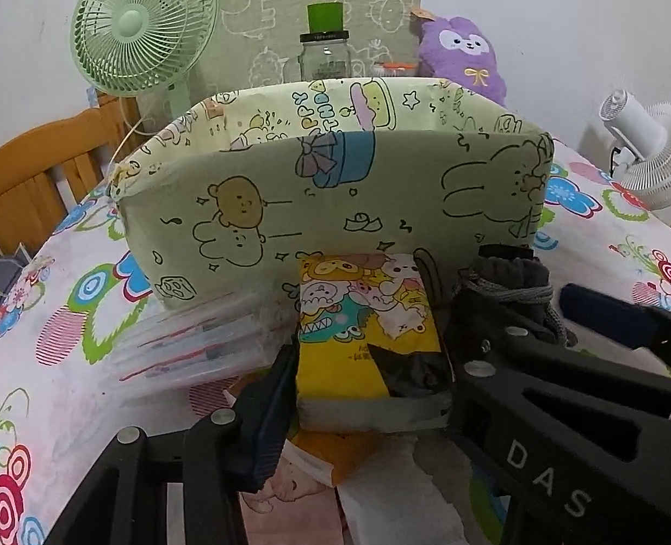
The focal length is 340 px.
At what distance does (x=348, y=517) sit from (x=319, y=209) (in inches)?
4.49

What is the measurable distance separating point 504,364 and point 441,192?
0.072m

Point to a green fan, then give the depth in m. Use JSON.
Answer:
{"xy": [143, 23], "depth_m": 0.268}

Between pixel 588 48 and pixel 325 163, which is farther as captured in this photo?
pixel 588 48

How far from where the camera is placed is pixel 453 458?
115 mm

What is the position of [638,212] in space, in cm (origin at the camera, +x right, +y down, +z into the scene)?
(31.0, -6.2, 23.6)

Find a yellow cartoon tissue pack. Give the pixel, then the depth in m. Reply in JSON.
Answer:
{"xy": [369, 339], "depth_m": 0.103}

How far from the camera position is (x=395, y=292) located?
123 millimetres

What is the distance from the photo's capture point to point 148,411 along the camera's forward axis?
142 millimetres

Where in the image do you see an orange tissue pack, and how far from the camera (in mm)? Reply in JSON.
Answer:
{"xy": [325, 447], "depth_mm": 94}

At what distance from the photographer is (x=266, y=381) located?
0.088 m

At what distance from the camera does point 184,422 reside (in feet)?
0.453

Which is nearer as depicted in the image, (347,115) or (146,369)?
(146,369)

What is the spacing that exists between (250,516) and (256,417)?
0.062 meters

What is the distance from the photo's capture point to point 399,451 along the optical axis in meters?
0.113

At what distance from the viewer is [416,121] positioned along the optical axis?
0.785ft

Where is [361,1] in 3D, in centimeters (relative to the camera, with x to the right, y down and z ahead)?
(3.0, -47.9, 44.8)

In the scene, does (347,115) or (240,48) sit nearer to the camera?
(347,115)

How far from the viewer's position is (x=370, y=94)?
0.228 meters

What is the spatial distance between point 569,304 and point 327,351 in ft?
0.403

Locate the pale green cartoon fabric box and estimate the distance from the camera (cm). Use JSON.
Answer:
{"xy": [325, 192], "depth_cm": 12.3}

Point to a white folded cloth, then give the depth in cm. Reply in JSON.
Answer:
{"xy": [402, 529], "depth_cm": 8.3}

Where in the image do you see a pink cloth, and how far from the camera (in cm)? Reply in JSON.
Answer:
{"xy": [293, 524], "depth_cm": 9.6}
